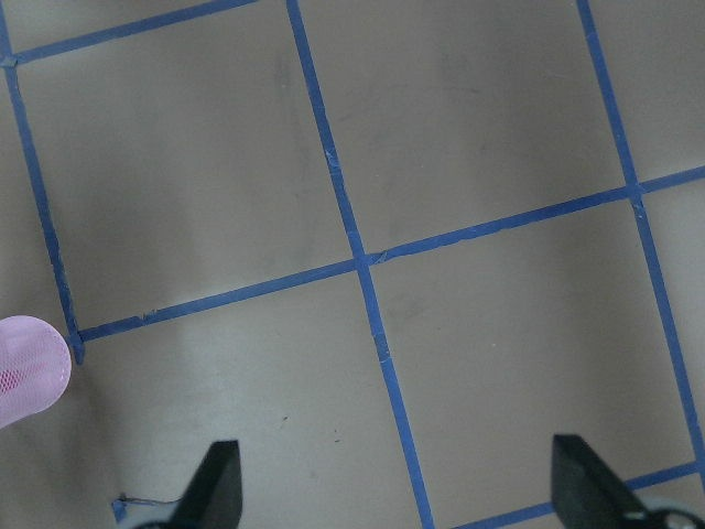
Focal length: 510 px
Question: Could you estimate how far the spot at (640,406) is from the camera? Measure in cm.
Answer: Roughly 43.1 centimetres.

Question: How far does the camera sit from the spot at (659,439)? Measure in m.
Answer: It's roughly 0.431 metres from the lens.

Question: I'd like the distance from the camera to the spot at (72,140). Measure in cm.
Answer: The camera is 42.8 centimetres from the spot at (72,140).

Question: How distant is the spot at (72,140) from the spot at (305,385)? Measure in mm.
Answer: roughly 283 millimetres

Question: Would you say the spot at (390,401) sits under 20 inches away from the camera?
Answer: Yes.

